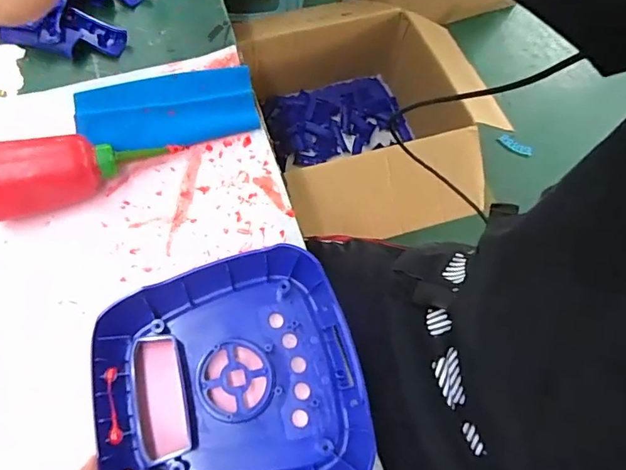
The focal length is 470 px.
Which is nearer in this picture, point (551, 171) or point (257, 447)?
point (257, 447)

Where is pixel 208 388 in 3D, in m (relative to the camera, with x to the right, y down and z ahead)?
(-0.076, 0.111, 0.337)

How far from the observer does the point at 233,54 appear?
46.6 cm

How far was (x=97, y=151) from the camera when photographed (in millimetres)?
377

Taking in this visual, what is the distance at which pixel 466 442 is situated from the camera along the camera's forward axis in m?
0.461

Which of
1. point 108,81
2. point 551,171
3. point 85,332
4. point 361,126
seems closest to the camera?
point 85,332

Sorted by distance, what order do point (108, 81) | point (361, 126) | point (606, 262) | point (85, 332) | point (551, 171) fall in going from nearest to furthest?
point (606, 262)
point (85, 332)
point (108, 81)
point (551, 171)
point (361, 126)

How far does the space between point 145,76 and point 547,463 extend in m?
0.471

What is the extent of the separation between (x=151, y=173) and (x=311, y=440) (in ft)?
0.848

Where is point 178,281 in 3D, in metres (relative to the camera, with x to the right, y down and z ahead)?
(-0.103, 0.036, 0.347)

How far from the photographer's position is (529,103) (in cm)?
111.8

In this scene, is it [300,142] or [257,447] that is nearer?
[257,447]

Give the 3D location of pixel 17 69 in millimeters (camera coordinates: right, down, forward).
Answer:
(-309, -173, 442)

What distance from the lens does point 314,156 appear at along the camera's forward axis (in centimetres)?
124.3

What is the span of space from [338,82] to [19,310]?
1.109 m

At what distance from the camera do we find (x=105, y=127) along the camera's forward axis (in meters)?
0.414

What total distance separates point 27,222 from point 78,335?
0.113 metres

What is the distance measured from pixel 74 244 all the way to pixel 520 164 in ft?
3.528

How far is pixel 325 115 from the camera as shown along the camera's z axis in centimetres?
127.3

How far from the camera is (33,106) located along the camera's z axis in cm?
41.9

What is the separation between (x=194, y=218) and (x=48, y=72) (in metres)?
0.237

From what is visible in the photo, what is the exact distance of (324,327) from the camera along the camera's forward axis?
36.6 cm

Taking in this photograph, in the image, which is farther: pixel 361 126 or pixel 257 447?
pixel 361 126
